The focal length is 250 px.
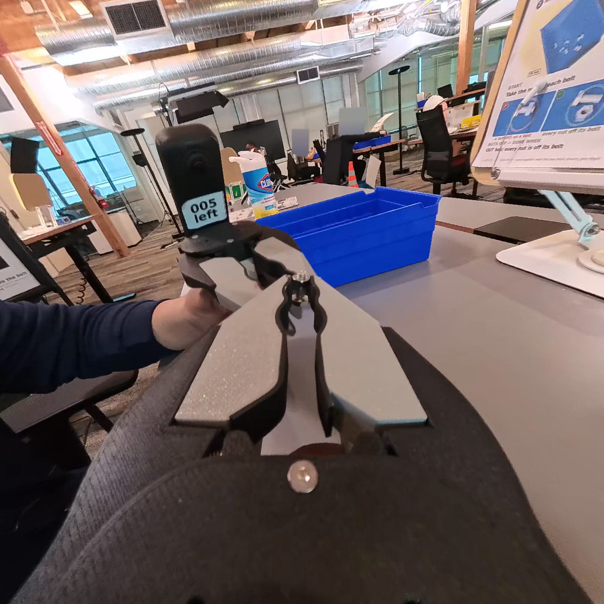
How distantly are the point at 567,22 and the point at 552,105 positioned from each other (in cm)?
7.3

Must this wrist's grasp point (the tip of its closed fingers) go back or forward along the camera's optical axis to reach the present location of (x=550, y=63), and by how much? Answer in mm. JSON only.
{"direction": "forward", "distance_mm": 119}

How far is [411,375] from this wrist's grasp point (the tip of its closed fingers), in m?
0.09

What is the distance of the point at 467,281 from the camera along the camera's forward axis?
357mm

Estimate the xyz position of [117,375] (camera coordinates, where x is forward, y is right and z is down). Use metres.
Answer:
(0.438, -0.318, 0.127)

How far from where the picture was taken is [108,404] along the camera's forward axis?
4.785 ft

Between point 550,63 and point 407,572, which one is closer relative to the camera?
point 407,572

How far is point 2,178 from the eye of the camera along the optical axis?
3.76 meters

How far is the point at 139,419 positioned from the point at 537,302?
1.265 ft

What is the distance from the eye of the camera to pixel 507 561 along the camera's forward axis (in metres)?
0.04

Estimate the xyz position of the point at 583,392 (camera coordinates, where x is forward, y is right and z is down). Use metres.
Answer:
(0.196, 0.218, 0.070)

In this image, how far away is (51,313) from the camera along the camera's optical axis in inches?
12.39

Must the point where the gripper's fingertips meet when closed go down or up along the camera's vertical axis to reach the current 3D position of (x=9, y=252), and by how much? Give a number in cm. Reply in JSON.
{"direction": "up", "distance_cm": 11.1}

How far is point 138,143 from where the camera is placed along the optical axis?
4442 millimetres

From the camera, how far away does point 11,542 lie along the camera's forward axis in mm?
227

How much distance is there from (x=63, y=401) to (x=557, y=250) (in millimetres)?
804

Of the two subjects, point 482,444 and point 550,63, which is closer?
point 482,444

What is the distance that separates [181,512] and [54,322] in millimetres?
392

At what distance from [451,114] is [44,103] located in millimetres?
5867

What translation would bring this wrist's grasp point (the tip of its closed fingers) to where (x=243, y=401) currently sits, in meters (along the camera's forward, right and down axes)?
(-0.085, -0.015, 0.041)

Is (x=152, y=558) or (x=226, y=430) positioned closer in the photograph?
(x=152, y=558)

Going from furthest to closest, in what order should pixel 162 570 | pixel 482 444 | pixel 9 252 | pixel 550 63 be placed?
pixel 9 252 > pixel 550 63 > pixel 482 444 > pixel 162 570

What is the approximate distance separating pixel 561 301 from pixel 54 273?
608.3 cm

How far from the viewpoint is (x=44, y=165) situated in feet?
15.58

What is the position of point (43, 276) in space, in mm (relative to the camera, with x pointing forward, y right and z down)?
(695, -708, -70)

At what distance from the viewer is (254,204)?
0.83 m

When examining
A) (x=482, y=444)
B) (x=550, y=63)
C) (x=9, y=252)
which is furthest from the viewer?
(x=9, y=252)
